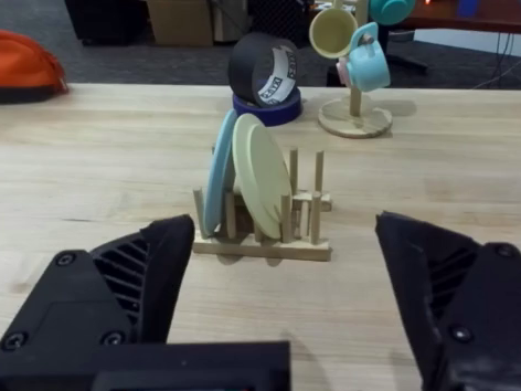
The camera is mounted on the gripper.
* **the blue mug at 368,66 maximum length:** 68 mm
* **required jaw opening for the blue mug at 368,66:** 41 mm
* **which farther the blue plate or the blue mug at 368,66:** the blue mug
